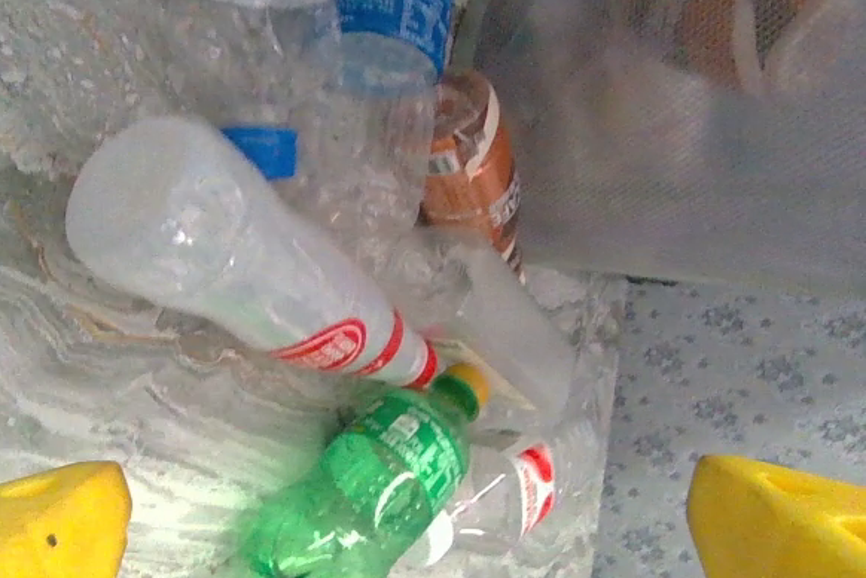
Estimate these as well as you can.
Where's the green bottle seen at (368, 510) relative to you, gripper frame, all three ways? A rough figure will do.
0.01 m to the left, 0.13 m down, 0.11 m forward.
